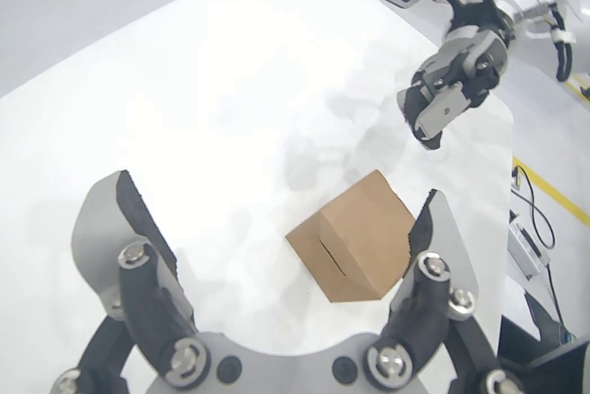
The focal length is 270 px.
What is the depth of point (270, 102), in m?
0.35
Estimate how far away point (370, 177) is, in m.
0.24
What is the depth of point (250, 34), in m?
0.38
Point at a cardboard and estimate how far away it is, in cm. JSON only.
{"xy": [353, 248], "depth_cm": 20.8}
